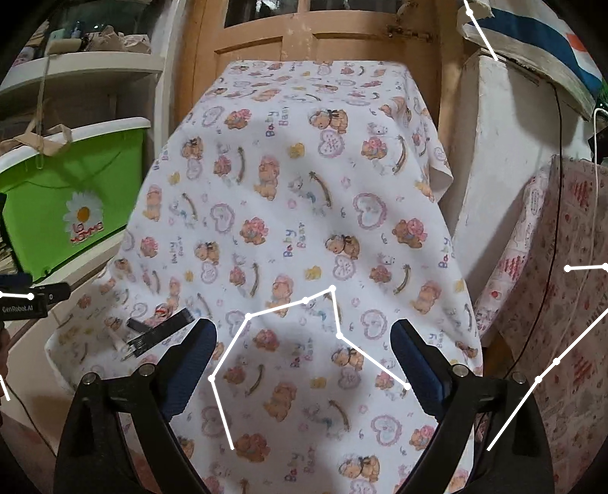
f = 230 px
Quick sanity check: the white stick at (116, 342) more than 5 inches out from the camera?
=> Yes
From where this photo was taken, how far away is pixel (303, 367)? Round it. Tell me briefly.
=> The depth of pixel (303, 367) is 9 inches.
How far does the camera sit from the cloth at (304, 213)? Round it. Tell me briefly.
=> The cloth at (304, 213) is at a depth of 10 inches.
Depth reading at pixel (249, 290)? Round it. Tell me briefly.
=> The z-distance from the camera to pixel (249, 290) is 11 inches.
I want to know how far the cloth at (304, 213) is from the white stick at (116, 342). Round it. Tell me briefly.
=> Going straight from the cloth at (304, 213) to the white stick at (116, 342) covers 12 inches.
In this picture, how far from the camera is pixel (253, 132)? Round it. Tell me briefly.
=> From the viewpoint of this photo, pixel (253, 132) is 9 inches away.
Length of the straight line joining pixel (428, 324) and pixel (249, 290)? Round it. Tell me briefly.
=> Pixel (428, 324) and pixel (249, 290) are 9 inches apart.
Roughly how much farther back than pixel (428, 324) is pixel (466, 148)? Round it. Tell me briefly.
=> The additional distance from the camera to pixel (466, 148), beyond pixel (428, 324), is 3 inches.
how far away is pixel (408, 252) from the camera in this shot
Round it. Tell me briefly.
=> Pixel (408, 252) sits 9 inches from the camera.
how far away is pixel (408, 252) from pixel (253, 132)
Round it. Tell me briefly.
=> As the crow flies, pixel (253, 132) to pixel (408, 252) is 8 inches.
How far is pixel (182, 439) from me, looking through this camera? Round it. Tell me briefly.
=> The camera is separated from pixel (182, 439) by 6 inches.
